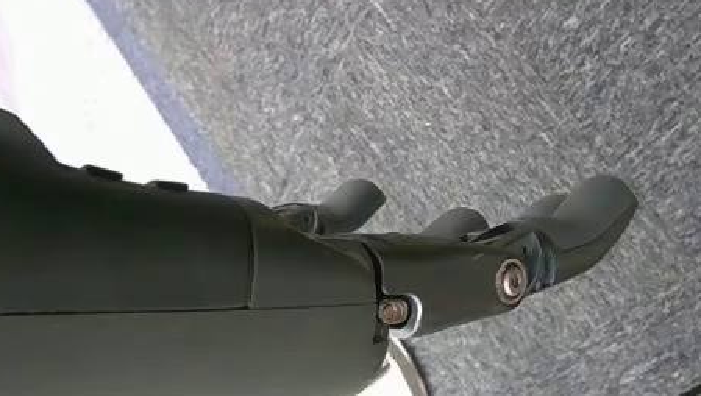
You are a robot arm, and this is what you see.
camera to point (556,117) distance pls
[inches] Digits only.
26.2
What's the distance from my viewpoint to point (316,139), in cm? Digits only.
93.9
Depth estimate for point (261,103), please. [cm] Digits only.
99.6
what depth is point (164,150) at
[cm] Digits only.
122.2
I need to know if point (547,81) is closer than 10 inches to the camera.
No
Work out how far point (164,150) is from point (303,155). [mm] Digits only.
350
